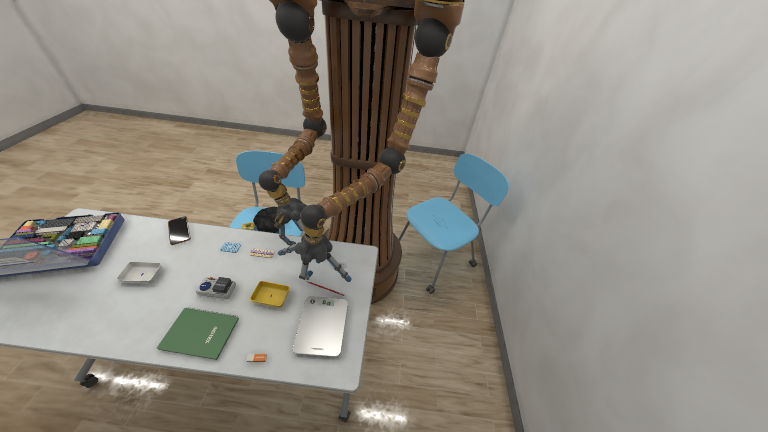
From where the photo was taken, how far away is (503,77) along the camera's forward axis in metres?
2.380

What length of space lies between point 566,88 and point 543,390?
1.507 meters

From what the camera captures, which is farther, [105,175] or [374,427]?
[105,175]

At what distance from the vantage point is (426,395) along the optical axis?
1572 mm

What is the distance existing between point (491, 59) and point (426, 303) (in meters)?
2.363

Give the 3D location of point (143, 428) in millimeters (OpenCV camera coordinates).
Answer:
(-1185, 1047, 1367)

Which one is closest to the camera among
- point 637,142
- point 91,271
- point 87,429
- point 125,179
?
point 637,142

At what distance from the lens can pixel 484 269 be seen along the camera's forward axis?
221.8cm

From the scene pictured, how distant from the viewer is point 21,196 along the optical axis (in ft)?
7.781

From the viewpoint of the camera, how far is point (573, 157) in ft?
4.312

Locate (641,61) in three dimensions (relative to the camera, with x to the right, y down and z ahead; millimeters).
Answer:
(931, -558, 1003)

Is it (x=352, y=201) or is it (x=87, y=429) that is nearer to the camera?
(x=352, y=201)

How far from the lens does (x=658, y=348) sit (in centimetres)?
81.6

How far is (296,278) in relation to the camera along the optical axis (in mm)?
1186

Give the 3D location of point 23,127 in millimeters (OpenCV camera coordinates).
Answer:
(-3793, -931, 2920)

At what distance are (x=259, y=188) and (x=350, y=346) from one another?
2.150m

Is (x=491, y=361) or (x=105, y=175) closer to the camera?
(x=491, y=361)

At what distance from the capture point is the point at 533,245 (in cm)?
156.5

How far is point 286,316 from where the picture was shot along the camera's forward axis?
1065mm

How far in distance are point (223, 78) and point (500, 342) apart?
3.652 meters

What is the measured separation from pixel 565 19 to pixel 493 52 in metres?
1.198

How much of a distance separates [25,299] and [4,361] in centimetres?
101.6

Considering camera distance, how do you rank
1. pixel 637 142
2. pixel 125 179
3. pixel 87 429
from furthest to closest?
pixel 125 179
pixel 87 429
pixel 637 142
